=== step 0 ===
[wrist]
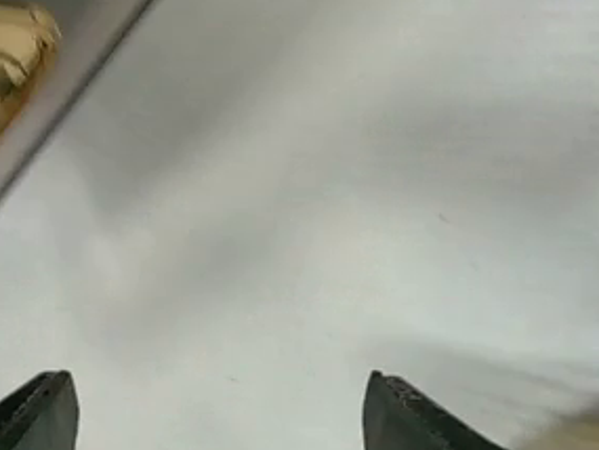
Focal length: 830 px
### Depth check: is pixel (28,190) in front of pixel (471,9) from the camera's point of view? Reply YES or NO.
NO

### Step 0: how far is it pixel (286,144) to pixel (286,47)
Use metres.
approximately 0.026 metres

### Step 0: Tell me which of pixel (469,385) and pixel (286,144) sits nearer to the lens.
pixel (469,385)

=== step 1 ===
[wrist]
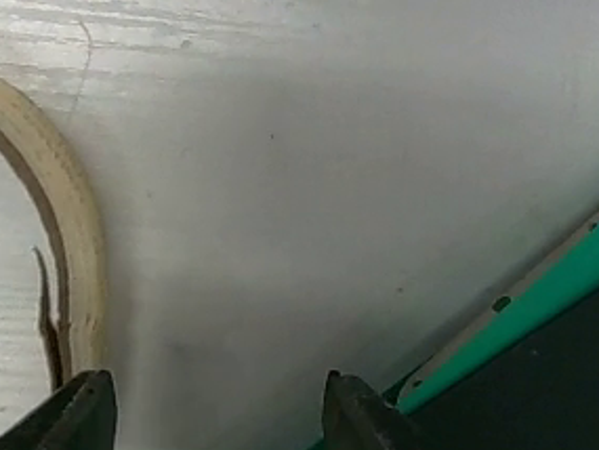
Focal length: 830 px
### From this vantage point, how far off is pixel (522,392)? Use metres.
approximately 0.167 metres

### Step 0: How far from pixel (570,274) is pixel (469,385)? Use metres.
approximately 0.037 metres

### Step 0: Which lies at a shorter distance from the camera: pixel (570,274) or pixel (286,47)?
pixel (570,274)

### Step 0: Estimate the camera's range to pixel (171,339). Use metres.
approximately 0.275 metres

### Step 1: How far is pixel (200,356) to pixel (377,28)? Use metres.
approximately 0.077 metres

